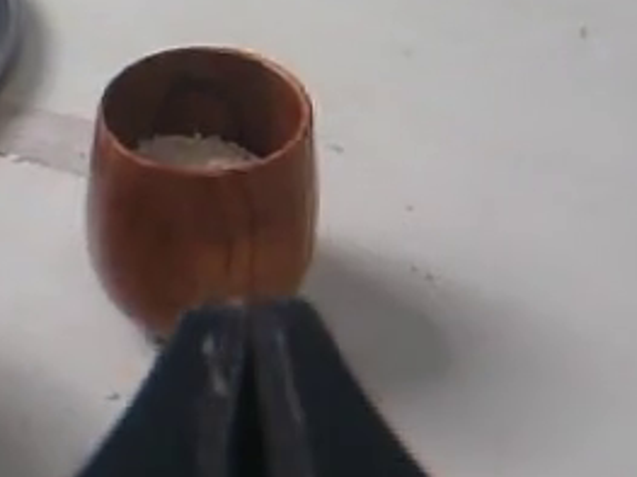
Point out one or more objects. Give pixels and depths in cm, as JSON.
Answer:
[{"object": "cup", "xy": [204, 187], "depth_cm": 33.8}]

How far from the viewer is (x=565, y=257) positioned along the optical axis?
44.0cm

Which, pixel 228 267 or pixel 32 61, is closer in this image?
pixel 228 267

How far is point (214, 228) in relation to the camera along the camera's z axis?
13.62 inches

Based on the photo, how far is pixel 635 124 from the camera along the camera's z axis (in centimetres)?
49.8

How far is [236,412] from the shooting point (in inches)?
3.75

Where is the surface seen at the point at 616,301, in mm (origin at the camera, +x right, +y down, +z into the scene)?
(103, 21, 428)

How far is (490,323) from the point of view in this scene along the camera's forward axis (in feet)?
1.364

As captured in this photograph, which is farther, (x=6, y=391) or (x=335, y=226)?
(x=335, y=226)

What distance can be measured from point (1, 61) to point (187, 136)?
12.0cm

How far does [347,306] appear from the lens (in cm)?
41.6

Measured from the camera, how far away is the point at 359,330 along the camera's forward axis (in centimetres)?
40.9

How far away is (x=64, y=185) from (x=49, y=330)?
70 millimetres

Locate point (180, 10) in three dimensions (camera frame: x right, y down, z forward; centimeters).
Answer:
(-6.3, -10.3, 53.3)

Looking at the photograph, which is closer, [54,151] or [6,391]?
[6,391]

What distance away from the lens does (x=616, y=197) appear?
0.465 metres

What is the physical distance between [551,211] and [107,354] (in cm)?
17.5

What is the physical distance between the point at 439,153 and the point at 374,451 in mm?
391
